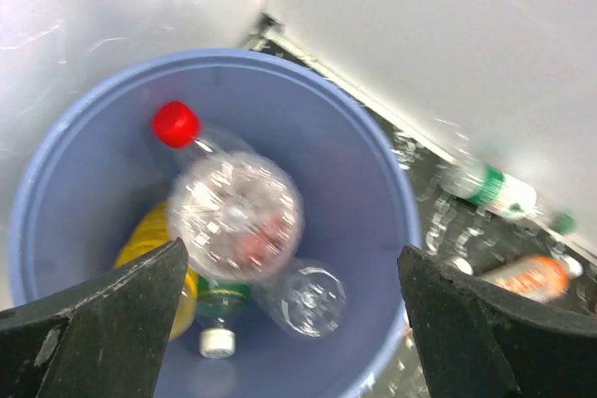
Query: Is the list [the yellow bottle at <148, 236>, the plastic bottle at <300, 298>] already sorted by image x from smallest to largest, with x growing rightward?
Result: Yes
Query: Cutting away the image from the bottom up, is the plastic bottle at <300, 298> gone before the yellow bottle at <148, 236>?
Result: Yes
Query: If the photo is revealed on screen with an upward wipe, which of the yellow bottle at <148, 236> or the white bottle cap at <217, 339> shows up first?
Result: The white bottle cap
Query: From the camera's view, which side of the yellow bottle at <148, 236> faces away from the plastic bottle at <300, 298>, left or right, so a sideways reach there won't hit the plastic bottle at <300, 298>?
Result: Left
